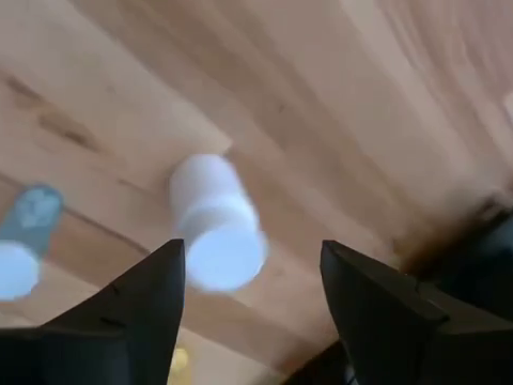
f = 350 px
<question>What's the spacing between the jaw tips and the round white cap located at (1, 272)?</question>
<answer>10.7 cm.</answer>
